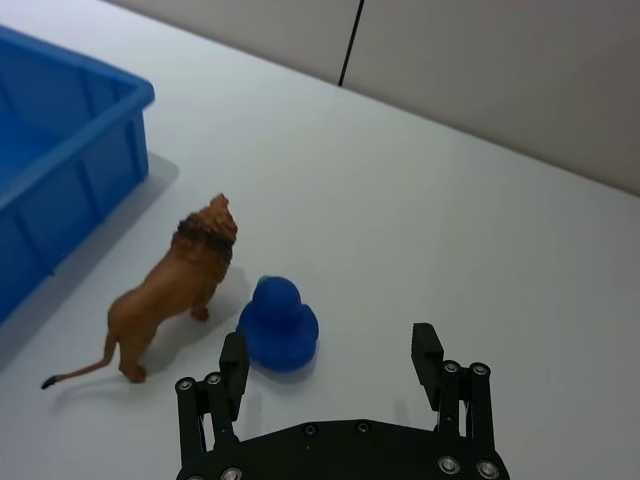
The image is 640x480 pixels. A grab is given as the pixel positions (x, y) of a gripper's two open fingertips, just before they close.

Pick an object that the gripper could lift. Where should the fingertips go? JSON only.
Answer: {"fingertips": [[142, 252], [218, 309]]}

